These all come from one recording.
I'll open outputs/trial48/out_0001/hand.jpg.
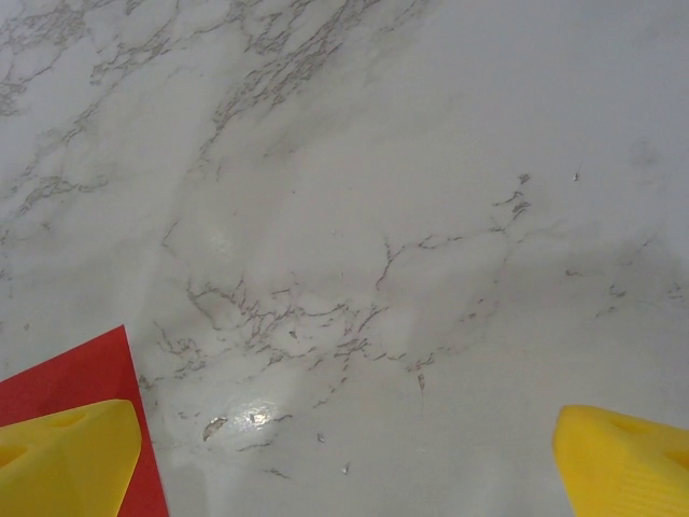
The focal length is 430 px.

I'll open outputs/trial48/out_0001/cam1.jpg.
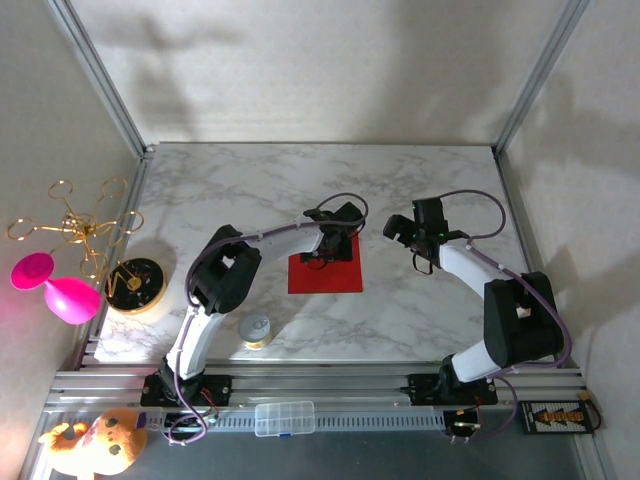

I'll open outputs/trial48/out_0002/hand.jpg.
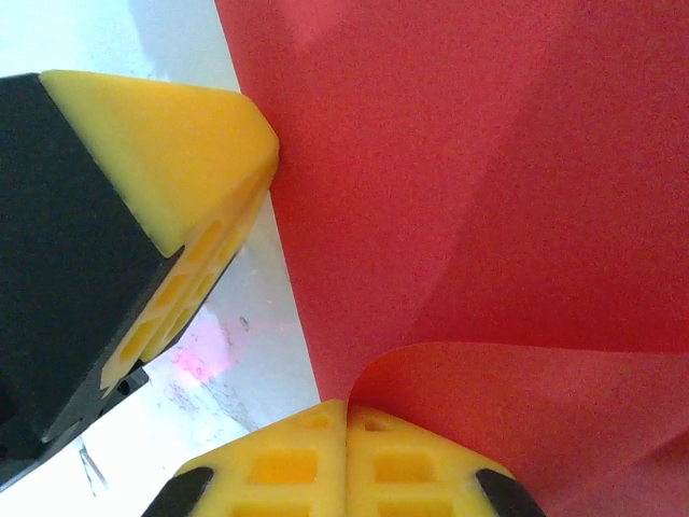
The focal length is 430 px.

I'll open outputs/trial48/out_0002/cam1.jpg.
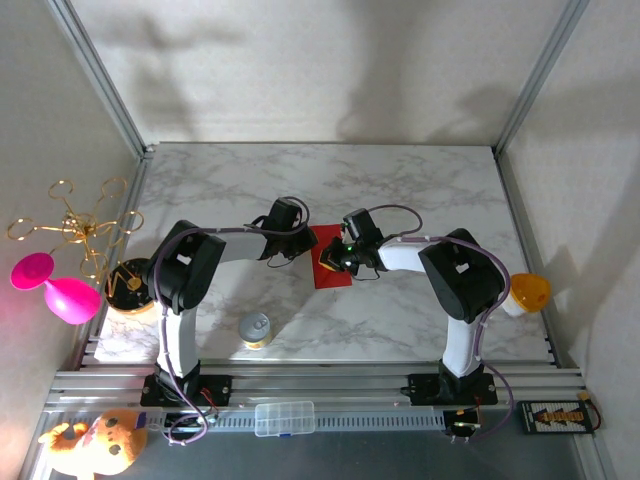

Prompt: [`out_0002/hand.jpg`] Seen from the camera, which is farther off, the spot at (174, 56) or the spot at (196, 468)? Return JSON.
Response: {"value": "spot at (174, 56)"}

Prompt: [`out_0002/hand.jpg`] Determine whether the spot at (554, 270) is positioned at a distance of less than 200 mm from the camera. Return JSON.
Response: {"value": true}

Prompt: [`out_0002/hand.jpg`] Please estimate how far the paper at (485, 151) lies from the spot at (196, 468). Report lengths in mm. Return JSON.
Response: {"value_mm": 65}

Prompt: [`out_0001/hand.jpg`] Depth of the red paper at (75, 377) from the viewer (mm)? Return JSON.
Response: {"value_mm": 208}

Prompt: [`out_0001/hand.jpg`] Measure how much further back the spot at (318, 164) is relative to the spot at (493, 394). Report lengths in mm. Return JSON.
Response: {"value_mm": 32}

